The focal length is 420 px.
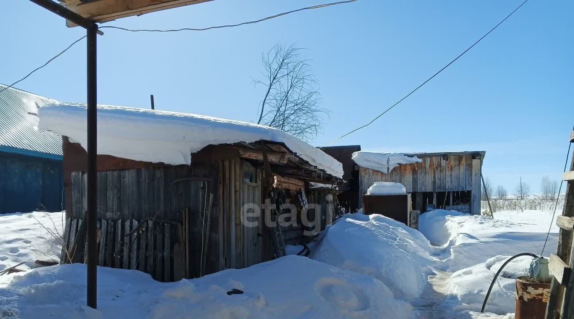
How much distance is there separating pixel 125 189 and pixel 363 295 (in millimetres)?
4166

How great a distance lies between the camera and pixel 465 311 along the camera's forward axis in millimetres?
6371

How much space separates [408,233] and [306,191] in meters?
3.22

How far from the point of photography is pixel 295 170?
30.2 feet

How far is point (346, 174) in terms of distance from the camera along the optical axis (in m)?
22.9

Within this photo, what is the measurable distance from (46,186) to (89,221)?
16017 mm

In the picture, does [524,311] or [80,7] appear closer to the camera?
[80,7]

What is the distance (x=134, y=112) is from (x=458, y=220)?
44.1 ft

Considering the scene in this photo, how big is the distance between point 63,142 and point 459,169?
61.4 ft

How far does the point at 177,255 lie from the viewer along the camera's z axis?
6441mm

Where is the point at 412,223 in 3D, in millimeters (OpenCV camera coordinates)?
(4661, 2397, 15781)

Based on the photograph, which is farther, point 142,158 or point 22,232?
point 22,232

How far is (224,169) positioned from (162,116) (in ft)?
4.13

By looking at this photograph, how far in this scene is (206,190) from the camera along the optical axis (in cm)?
668

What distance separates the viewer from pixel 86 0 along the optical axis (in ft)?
13.7

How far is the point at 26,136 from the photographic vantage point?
56.5 feet

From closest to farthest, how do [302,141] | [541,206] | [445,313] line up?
[445,313], [302,141], [541,206]

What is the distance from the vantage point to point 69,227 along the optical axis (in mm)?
7250

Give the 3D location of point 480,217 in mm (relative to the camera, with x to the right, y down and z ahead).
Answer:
(7377, 2221, 16188)

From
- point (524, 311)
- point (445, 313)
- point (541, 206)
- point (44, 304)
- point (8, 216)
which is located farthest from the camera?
point (541, 206)

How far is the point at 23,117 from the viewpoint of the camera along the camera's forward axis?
18.7 m

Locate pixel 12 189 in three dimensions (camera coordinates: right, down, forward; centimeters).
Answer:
(-1054, 117, 1627)

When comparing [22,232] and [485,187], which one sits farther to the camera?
[485,187]
